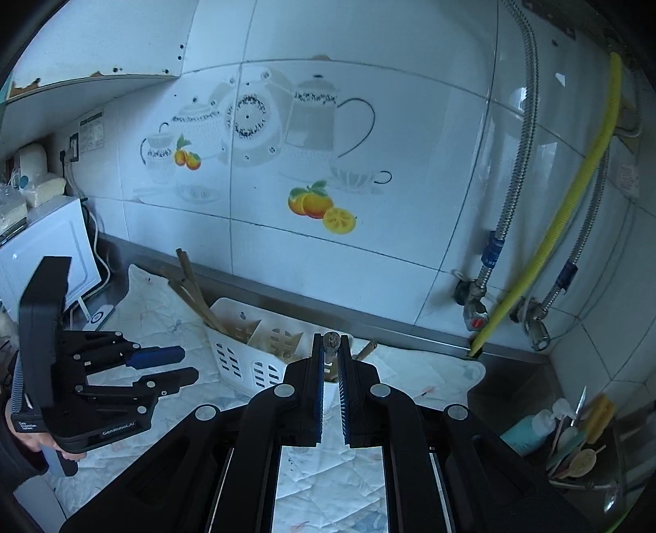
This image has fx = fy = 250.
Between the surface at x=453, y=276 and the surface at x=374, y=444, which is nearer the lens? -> the surface at x=374, y=444
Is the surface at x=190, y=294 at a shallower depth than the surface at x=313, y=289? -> yes
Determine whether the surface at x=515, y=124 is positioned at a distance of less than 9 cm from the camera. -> no
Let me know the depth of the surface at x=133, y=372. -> 33.5 cm
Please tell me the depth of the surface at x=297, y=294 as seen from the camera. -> 42.6 cm
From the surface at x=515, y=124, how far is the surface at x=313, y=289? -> 39.6 cm
